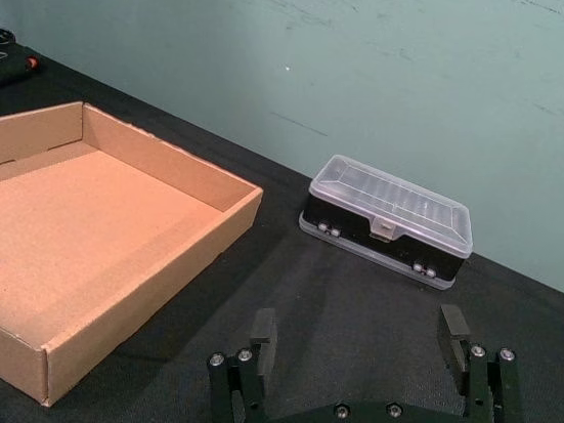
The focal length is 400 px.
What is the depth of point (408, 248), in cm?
36.1
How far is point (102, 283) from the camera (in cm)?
25.9
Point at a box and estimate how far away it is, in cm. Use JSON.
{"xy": [401, 225], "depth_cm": 35.4}
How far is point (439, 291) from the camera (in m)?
0.37
